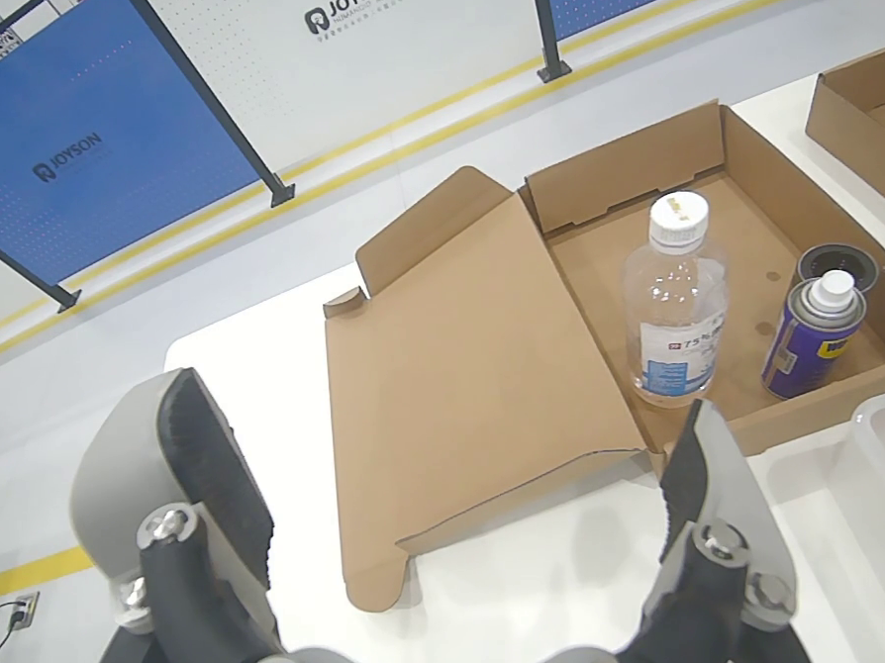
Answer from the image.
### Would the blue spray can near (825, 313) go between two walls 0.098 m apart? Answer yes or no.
yes

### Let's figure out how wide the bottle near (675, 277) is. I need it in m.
0.060 m

